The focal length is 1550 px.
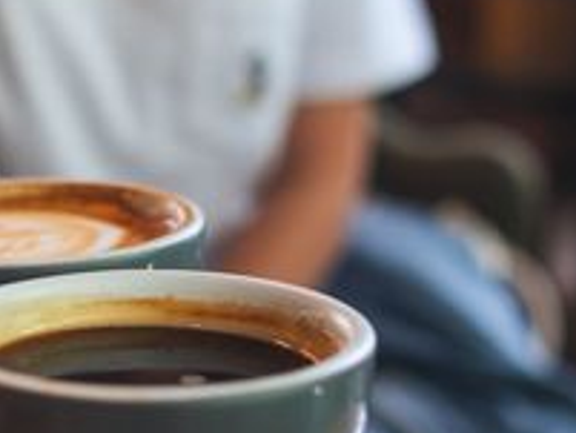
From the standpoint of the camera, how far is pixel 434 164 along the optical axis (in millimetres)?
1818

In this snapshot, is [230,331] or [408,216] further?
[408,216]

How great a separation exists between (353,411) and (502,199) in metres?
1.41

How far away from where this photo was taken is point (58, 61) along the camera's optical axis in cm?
116

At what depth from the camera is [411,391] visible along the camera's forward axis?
48.8 inches

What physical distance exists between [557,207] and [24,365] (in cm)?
345

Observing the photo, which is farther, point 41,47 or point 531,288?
point 531,288

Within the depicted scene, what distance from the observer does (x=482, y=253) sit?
1569 mm

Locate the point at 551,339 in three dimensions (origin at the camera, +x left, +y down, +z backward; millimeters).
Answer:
(-296, 138, -1759)

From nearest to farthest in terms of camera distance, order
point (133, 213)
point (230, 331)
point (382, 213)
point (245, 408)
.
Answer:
point (245, 408) < point (230, 331) < point (133, 213) < point (382, 213)

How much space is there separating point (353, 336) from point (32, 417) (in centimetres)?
9

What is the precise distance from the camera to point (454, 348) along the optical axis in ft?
4.17

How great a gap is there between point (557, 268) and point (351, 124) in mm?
2045

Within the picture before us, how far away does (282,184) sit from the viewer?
1.29m

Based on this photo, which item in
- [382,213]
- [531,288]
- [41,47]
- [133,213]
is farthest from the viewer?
[531,288]

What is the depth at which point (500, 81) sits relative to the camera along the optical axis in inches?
85.2

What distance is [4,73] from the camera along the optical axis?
3.77ft

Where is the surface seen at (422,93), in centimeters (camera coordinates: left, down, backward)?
(-31, -28, -355)

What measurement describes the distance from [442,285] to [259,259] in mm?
178

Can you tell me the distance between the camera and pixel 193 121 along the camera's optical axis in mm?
1229

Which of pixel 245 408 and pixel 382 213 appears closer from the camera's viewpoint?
pixel 245 408

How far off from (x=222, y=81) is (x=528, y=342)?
377 mm

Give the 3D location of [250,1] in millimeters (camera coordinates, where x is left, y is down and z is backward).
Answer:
(30, -173, -1243)
